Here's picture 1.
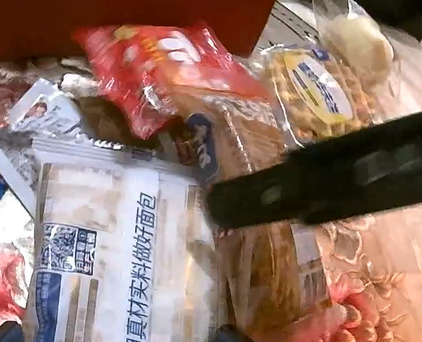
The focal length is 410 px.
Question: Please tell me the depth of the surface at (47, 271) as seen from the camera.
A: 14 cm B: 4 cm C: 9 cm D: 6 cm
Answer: A

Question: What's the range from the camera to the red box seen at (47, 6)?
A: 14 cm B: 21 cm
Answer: B

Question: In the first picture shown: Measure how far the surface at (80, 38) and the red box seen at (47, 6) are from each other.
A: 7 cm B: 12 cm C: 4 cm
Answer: C

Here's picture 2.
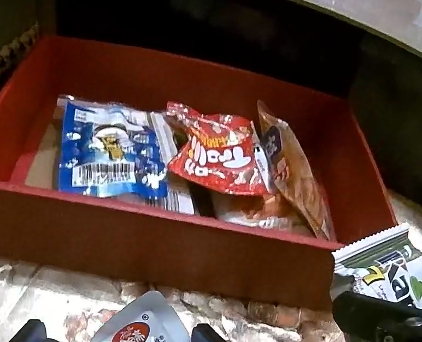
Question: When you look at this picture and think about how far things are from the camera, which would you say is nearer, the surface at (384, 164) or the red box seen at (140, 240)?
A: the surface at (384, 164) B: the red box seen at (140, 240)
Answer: B

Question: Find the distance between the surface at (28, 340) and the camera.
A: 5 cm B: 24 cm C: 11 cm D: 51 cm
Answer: C

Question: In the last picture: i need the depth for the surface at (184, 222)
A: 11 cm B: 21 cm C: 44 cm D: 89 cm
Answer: B

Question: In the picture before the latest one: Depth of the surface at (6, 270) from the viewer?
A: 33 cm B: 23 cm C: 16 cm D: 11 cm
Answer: C

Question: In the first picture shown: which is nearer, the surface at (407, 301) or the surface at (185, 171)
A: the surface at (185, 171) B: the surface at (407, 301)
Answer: A

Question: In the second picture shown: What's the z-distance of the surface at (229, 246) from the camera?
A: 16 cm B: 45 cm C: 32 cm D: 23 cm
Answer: D

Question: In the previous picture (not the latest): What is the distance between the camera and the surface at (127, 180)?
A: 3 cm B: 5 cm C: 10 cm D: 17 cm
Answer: D

